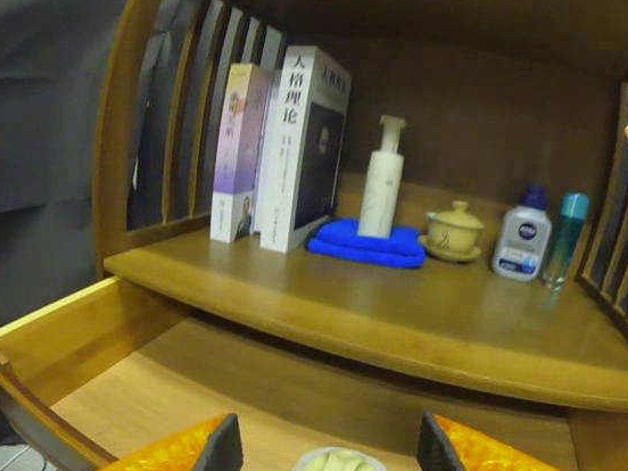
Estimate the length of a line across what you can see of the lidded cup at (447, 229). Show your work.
Physical size ≈ 7.1 cm
Opposite edges: (426, 227), (482, 234)
Apparent size = √((482 - 426)² + (234 - 227)²) = 56 px
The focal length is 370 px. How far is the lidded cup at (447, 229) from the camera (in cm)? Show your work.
Depth = focal length · physical size / apparent size = 370 · 7.1 / 56 = 46.9 cm
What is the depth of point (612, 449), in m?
0.215
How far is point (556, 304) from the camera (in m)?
0.371
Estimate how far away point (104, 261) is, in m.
0.319
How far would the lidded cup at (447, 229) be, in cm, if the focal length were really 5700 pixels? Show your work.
Depth = focal length · physical size / apparent size = 5700 · 7.1 / 56 = 722.7 cm
